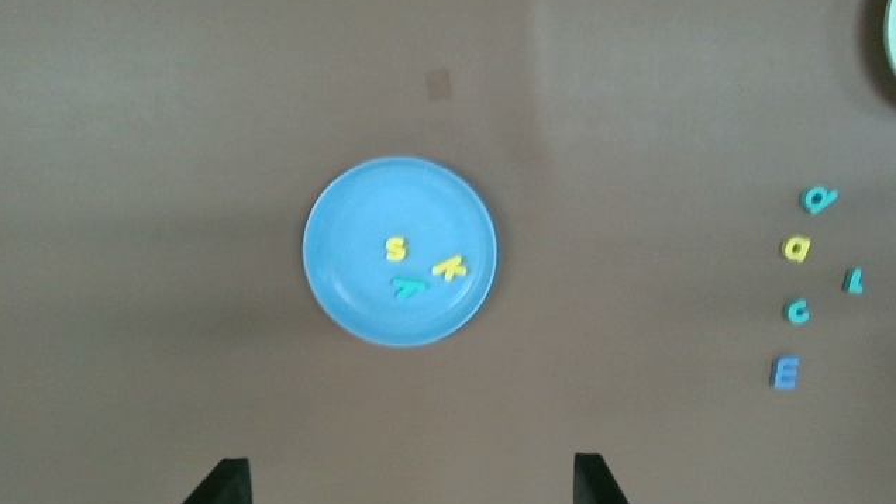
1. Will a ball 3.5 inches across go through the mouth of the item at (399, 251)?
Yes
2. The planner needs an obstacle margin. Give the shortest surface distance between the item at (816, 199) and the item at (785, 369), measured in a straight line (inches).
6.4 inches
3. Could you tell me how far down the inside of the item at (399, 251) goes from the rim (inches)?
0.6 inches
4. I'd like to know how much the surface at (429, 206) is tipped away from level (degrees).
2 degrees
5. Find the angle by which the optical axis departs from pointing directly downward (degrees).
12 degrees
